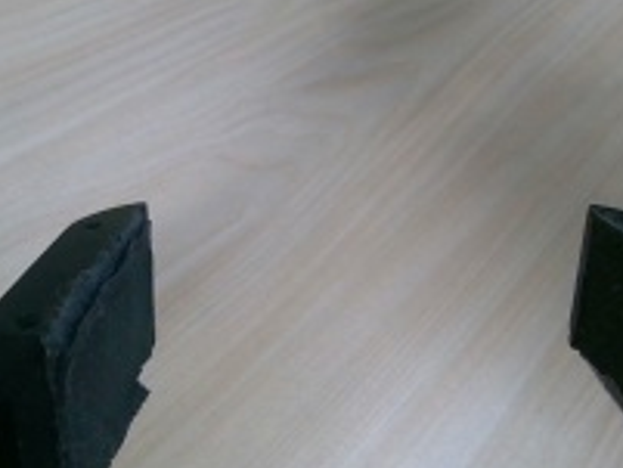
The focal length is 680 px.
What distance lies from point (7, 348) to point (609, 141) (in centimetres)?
35.3

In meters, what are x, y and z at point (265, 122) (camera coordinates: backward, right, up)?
(-0.270, -0.019, 0.045)

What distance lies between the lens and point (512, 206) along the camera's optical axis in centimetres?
30.9

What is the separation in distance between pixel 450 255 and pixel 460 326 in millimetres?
31

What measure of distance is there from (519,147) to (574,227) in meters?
0.047

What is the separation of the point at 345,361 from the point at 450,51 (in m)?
0.174

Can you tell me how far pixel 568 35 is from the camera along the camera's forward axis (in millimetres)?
383

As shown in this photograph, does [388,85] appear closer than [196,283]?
No

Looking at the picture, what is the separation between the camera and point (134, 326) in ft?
0.306

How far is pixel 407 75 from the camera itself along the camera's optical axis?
12.40 inches

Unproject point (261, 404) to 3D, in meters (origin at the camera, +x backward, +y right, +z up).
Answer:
(-0.224, -0.016, -0.056)

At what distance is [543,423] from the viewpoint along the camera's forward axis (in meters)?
0.268

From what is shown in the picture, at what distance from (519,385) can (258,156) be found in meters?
0.138

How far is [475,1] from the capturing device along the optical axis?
0.359 m

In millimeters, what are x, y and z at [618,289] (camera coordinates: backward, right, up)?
(-91, 41, -7)

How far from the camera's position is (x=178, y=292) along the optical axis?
228mm

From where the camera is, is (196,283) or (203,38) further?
(203,38)

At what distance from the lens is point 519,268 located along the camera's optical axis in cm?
29.6

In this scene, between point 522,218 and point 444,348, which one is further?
point 522,218

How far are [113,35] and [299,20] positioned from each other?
86 millimetres

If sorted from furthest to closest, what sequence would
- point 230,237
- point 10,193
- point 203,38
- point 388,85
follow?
point 388,85
point 203,38
point 230,237
point 10,193

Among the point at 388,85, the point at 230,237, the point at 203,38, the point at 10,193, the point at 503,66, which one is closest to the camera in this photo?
the point at 10,193

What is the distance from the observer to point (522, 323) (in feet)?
0.932
